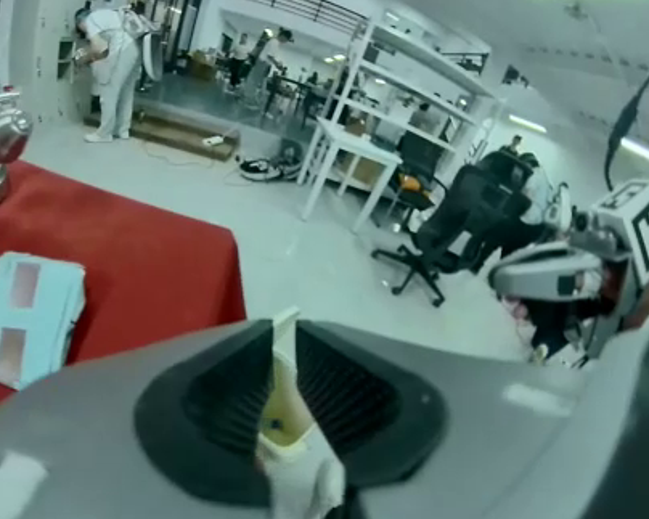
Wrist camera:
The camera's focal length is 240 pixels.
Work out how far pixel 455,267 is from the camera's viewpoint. 1.594 m
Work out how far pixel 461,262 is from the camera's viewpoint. 1.568 m
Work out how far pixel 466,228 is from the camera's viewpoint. 1.435 m
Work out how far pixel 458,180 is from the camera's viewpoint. 1.289 m
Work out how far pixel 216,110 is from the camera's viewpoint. 2.666 m
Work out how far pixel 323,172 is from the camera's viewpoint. 1.747 m
